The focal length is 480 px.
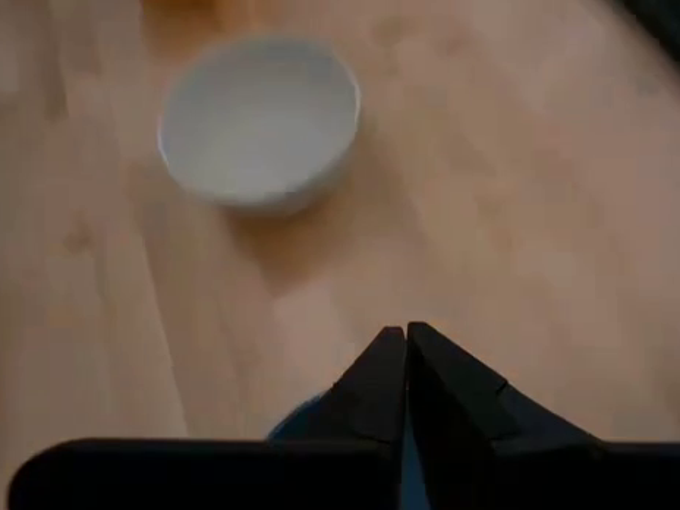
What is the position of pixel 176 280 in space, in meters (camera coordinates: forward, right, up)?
(0.381, -0.129, -0.020)

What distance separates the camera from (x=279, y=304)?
1.179 ft

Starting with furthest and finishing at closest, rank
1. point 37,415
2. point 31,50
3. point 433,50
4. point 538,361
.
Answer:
point 31,50 > point 433,50 > point 37,415 > point 538,361

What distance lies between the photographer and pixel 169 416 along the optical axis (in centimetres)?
33.8

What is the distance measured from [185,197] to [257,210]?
0.114m

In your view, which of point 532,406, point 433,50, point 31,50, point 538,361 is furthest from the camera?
point 31,50

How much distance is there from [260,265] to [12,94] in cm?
34.3

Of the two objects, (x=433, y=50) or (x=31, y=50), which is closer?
(x=433, y=50)

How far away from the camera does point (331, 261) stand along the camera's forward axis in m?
0.366

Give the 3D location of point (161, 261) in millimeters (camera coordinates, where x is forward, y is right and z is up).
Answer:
(389, -144, -5)

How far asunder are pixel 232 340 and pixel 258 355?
0.024 m

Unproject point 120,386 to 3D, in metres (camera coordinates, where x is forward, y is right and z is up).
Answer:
(0.353, -0.161, -0.096)

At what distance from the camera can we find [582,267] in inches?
13.13

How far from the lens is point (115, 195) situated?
1.387 feet

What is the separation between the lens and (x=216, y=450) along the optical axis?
3.4 centimetres

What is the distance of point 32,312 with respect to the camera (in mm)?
389

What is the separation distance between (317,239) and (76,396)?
212 millimetres

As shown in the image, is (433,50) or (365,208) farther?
(433,50)

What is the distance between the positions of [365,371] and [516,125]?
36.5 cm

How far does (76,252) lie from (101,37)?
25.1 cm

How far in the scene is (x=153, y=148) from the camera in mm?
437

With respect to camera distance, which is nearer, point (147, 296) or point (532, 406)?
point (532, 406)

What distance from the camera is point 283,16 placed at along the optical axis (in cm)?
47.9
